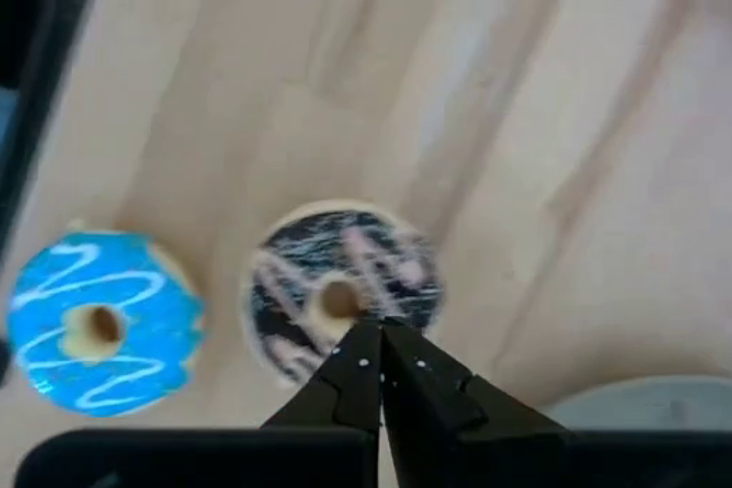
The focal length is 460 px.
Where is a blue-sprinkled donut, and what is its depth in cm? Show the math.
Pixel: (107, 270)
Endpoints: (7, 323), (199, 323)
Size in the image = 199 - 7 = 192 px
True size ~ 8.1 cm
Depth = focal length * true size / size in the image = 460 * 8.1 / 192 = 19.4 cm
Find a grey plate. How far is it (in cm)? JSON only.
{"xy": [672, 402], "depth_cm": 19.6}
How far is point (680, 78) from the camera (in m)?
0.187
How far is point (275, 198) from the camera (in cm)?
20.5
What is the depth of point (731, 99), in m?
0.186
